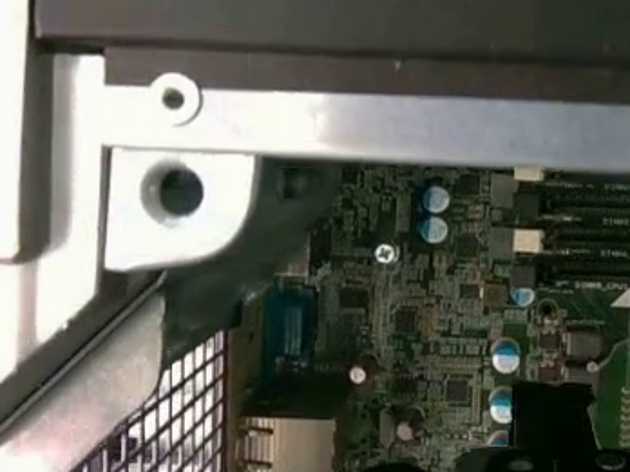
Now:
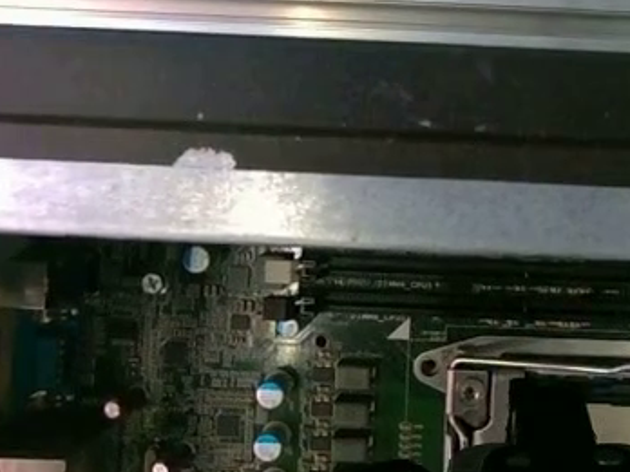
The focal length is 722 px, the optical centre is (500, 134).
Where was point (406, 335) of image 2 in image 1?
[628, 303]
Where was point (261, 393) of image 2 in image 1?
[498, 358]
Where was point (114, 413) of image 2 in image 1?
[360, 378]
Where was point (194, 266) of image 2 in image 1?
[432, 237]
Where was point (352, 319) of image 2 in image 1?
[576, 287]
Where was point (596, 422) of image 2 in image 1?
out of view
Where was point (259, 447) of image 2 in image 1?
[495, 410]
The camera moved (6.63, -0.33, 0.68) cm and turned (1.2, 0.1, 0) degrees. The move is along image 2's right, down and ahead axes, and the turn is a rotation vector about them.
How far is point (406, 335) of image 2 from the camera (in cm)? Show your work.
Match in image 1: (628, 303)
Lens distortion: small
Corrected for the turn = (628, 303) rotated by (-1.2, -0.1, 0) degrees = (627, 319)
Shift in x = 627 - 406 = 221 px
Pixels from centre = 627 - 500 = 127 px
Depth = (focal length × move right - pixels from centre × move ahead) / shift = (722 × 6.63 - 127 × 0.68) / 221 = (4786.86 - 86.36) / 221 = 4700.5 / 221 = 21.3 cm
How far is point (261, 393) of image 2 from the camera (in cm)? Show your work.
Match in image 1: (498, 358)
Lens distortion: small
Corrected for the turn = (498, 358) rotated by (-1.2, -0.1, 0) degrees = (497, 375)
Shift in x = 497 - 261 = 236 px
Pixels from centre = 497 - 500 = -3 px
Depth = (focal length × move right - pixels from centre × move ahead) / shift = (722 × 6.63 - (-3) × 0.68) / 236 = (4786.86 - (-2.04)) / 236 = 4788.9 / 236 = 20.3 cm
